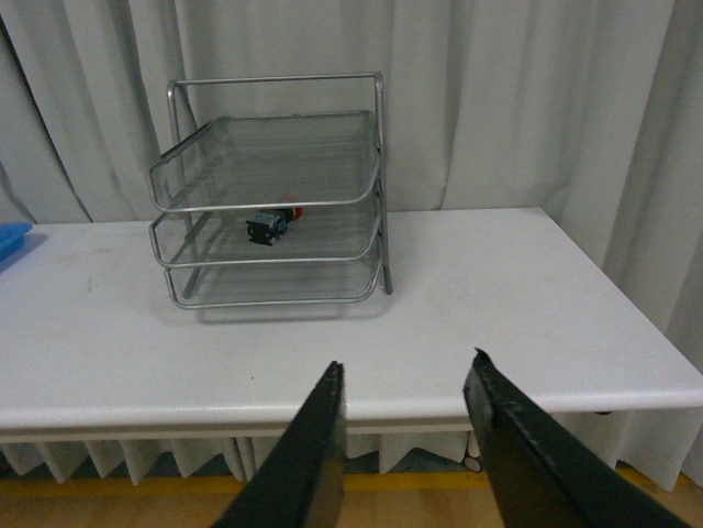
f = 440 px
**Question:** What is the Euclidean distance between the rack seen at x=276, y=204 and the button seen at x=271, y=224?
**Answer:** Roughly 7.7 centimeters

**Question:** how far away is the button seen at x=271, y=224 from the camera in this shot
**Answer:** Roughly 55.2 centimeters

**Question:** Can you tell me whether point x=352, y=149 or the rack seen at x=276, y=204 is closer to the camera?
**Answer:** The rack seen at x=276, y=204

**Question:** which one is more distant point x=531, y=472 or point x=683, y=503
**Answer:** Point x=683, y=503

**Question:** Work out how far point x=28, y=250 is from point x=683, y=503.
**Answer:** Roughly 150.6 centimeters

**Question:** Figure out the depth difference between point x=28, y=250 and the closer point x=684, y=373
**Answer:** Roughly 28.7 centimeters

**Question:** What's the camera's distance to point x=22, y=201?
**Answer:** Roughly 81.8 centimeters

**Question:** Depth estimate for point x=380, y=50, please.
**Answer:** Roughly 67.5 centimeters

